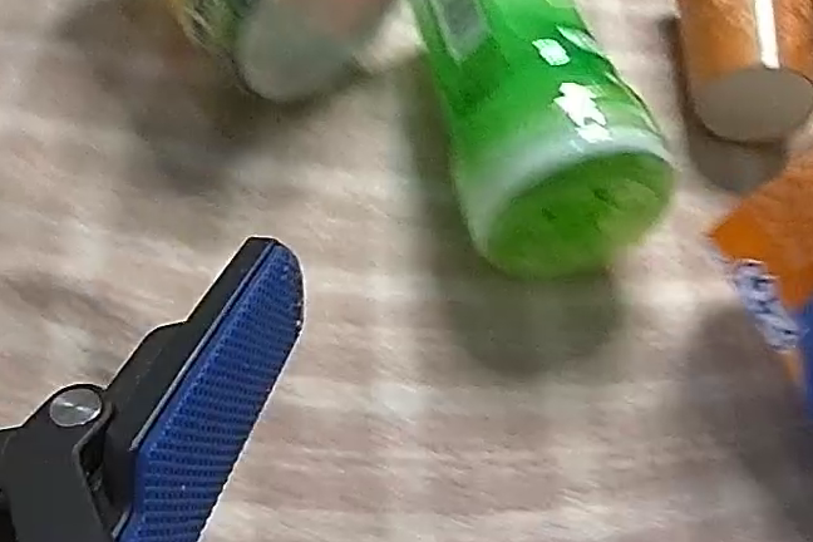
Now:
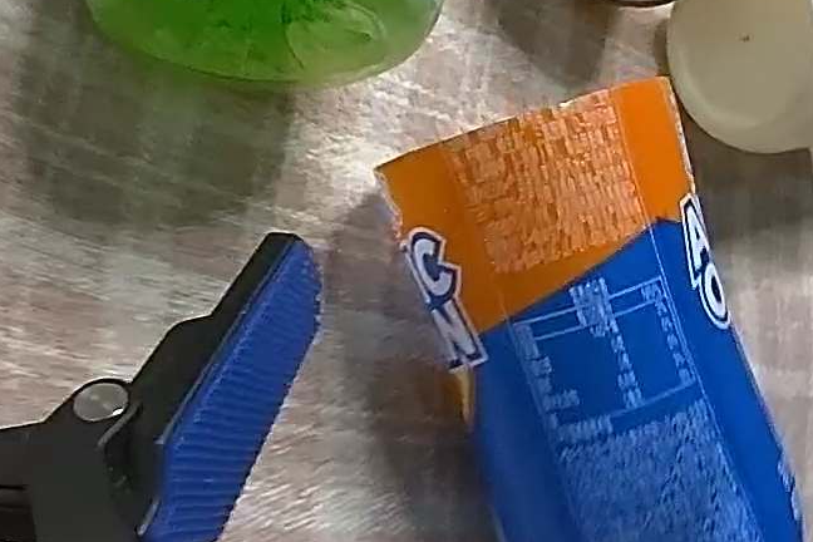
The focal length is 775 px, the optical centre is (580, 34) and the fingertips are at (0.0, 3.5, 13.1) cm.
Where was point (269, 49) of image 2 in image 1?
[590, 240]
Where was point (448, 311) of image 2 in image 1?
[775, 309]
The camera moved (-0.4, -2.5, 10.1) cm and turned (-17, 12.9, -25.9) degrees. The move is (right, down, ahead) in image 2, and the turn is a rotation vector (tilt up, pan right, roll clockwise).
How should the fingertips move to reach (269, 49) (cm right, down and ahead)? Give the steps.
Same point in image 1: (590, 240)
Lens distortion: too large to triangulate
Depth by eye ≈ 13.6 cm
Right of the camera ≈ -5.8 cm
Down from the camera ≈ 0.3 cm
From the fingertips = (right, down, depth) - fingertips = (-5.8, 0.3, 13.6) - (0.0, 3.5, 13.1) = (-5.8, -3.2, 0.5) cm
Would the fingertips close on that exact spot? no
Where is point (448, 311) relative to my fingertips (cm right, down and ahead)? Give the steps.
Same point in image 1: (775, 309)
Lens distortion: too large to triangulate
Depth by eye ≈ 13.5 cm
Right of the camera ≈ -2.4 cm
Down from the camera ≈ 5.1 cm
From the fingertips = (right, down, depth) - fingertips = (-2.4, 5.1, 13.5) - (0.0, 3.5, 13.1) = (-2.4, 1.6, 0.4) cm
Would the fingertips close on that exact spot? maybe
